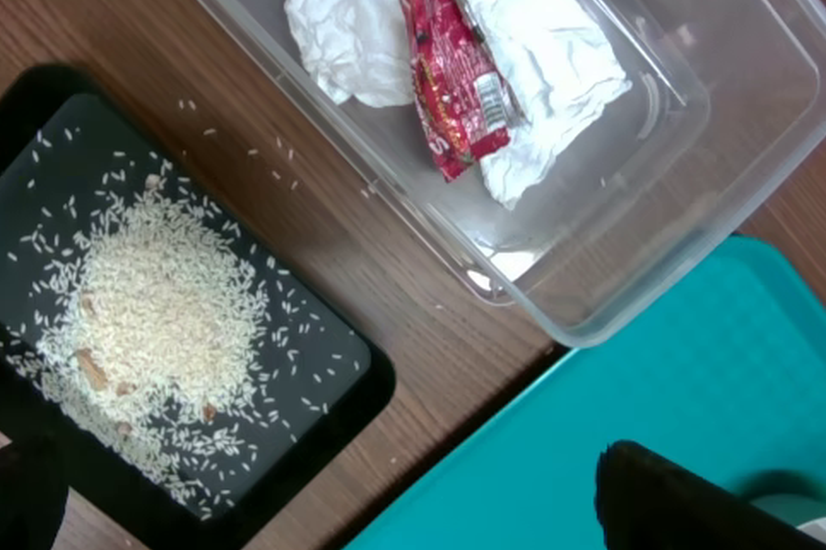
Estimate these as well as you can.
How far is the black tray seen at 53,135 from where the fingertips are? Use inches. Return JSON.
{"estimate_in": 12.2}
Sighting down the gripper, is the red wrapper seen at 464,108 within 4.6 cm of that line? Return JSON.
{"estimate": false}
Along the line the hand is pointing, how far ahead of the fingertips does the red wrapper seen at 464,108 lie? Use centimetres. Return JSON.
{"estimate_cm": 25.5}
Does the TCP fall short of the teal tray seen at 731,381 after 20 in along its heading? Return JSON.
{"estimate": false}
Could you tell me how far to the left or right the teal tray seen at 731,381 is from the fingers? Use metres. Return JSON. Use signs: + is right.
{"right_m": 0.275}
